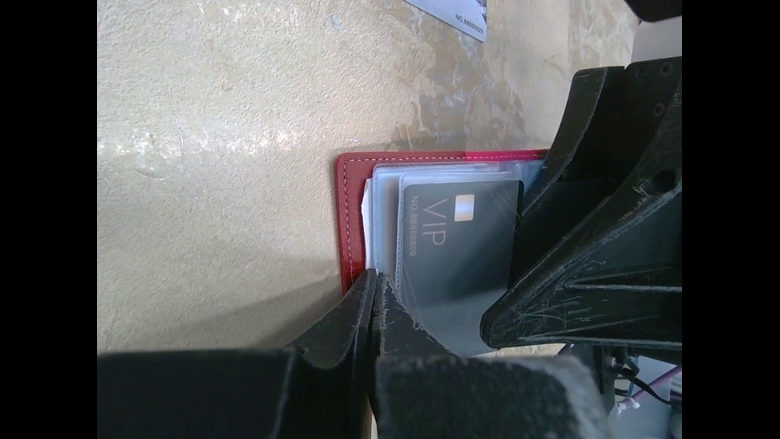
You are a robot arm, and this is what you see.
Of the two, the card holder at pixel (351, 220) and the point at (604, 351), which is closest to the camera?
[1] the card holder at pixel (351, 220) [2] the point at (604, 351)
[1]
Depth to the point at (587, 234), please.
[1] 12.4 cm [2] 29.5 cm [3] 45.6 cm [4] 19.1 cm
[1]
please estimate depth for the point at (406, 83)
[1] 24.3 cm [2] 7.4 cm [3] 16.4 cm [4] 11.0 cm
[3]
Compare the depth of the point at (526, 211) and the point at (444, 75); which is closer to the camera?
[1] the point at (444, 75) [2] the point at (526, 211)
[2]
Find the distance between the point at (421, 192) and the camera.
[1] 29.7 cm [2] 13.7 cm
[2]
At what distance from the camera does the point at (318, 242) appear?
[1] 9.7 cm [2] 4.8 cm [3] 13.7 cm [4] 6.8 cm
[3]
